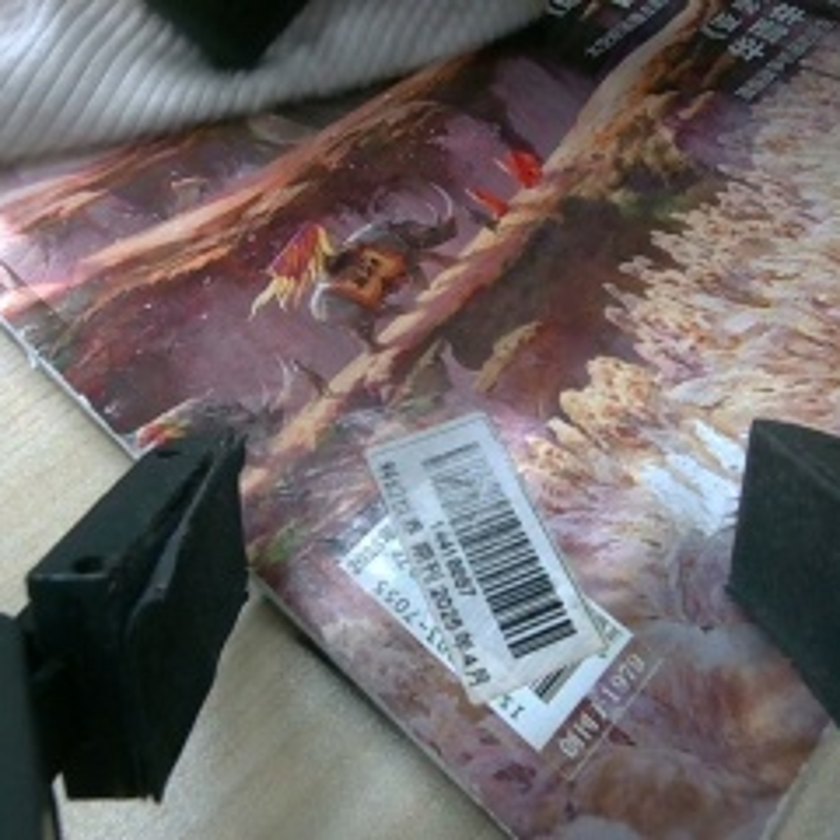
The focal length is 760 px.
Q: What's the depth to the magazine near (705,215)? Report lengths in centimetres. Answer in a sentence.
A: From where the picture was taken, the magazine near (705,215) is about 14 centimetres away.
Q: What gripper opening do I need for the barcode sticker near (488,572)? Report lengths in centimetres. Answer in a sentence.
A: To fit around the barcode sticker near (488,572), the fingers should spread 2 centimetres.
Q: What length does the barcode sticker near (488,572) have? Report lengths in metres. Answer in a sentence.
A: Along its longest axis, the barcode sticker near (488,572) measures 0.04 metres.
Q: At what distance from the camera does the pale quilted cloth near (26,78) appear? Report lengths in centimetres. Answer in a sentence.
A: The pale quilted cloth near (26,78) lies at roughly 15 centimetres from the camera.
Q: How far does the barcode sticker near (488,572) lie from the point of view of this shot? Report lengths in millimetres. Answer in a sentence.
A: From where the picture was taken, the barcode sticker near (488,572) is about 104 millimetres away.
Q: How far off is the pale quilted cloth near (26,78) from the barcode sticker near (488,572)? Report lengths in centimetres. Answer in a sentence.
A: In the real scene, the barcode sticker near (488,572) and the pale quilted cloth near (26,78) are separated by 13 centimetres, point to point.
